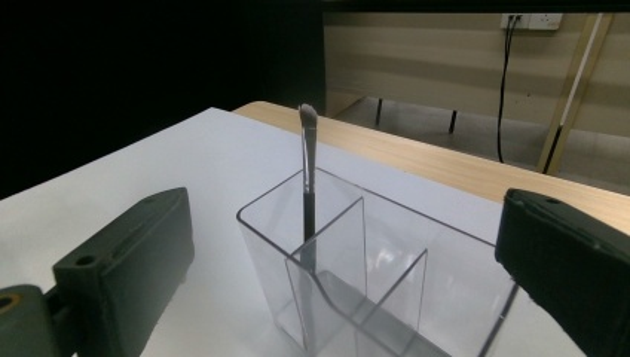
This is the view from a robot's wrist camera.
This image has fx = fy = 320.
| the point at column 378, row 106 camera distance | 2.04 metres. |
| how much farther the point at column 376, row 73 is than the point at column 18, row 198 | 1.12 metres. |
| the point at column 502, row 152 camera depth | 1.50 metres. |
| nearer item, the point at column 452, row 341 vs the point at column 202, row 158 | The point at column 452, row 341. |
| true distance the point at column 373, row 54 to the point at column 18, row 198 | 1.39 metres. |
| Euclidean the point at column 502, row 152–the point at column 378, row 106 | 0.80 metres. |
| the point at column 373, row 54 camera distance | 1.48 metres. |
